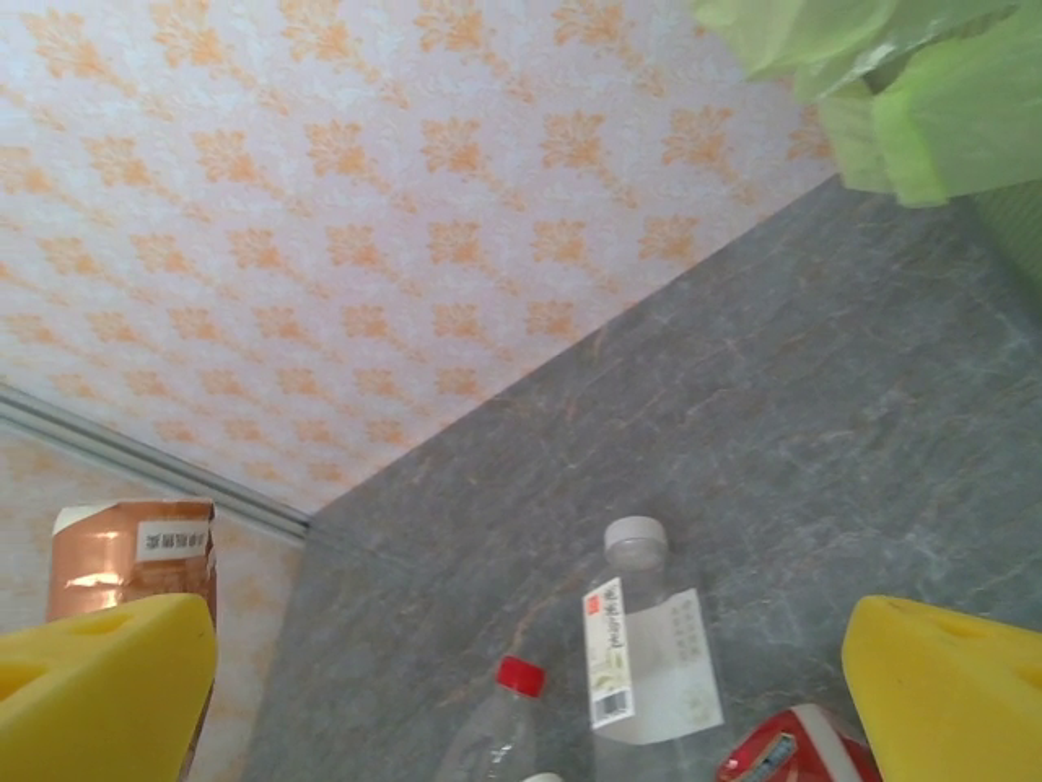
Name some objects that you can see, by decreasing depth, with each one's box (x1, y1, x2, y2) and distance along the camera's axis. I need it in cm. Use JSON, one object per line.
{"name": "clear bottle red cap", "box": [497, 657, 545, 697], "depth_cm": 42.1}
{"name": "clear bottle white cap", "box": [604, 516, 668, 551], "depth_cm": 41.6}
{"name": "brown can", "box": [47, 499, 217, 627], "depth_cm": 22.8}
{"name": "green plastic bag", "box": [817, 81, 894, 192], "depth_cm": 21.1}
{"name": "green plastic bag", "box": [873, 3, 1042, 205], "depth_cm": 16.5}

